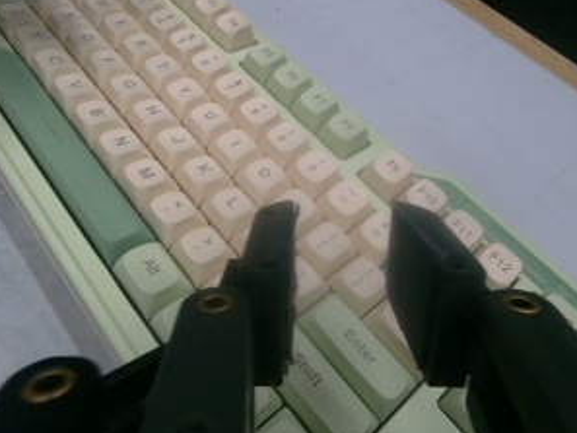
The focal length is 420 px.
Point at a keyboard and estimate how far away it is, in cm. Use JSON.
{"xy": [156, 123], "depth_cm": 17.2}
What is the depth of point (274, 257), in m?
0.081
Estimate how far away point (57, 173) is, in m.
0.151
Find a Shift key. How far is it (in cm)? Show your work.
Location: (335, 416)
Opposite edges: (296, 413), (339, 377)
Size in the image = √((339 - 296)² + (413 - 377)²) = 56 px
True size ≈ 1.6 cm
Distance from the camera = focal length × true size / size in the image = 420 × 1.6 / 56 = 12.0 cm
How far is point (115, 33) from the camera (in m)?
0.201
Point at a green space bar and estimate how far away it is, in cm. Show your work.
Location: (115, 230)
Opposite edges: (40, 164), (78, 138)
Size in the image = √((78 - 40)² + (164 - 138)²) = 46 px
True size ≈ 1.7 cm
Distance from the camera = focal length × true size / size in the image = 420 × 1.7 / 46 = 15.5 cm
